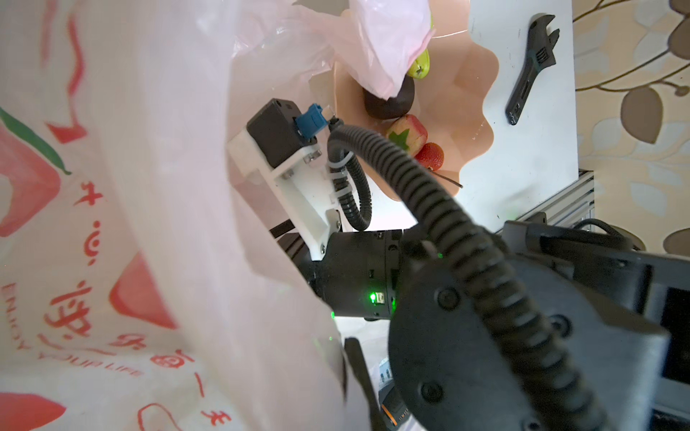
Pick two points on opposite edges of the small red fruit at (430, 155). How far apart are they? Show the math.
Actual span ≈ 3.7 cm
Edges: (421, 148), (442, 164)
Span in the image = sqrt((442 - 421)^2 + (164 - 148)^2) = 26 px
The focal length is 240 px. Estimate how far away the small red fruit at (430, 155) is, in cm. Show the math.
Distance = focal length * actual span / span in the image = 240 * 3.7 / 26 = 34.2 cm
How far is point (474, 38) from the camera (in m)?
0.387
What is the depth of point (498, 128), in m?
0.436
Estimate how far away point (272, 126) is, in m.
0.148
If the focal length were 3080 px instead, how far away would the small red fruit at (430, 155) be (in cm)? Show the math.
Distance = focal length * actual span / span in the image = 3080 * 3.7 / 26 = 438.3 cm
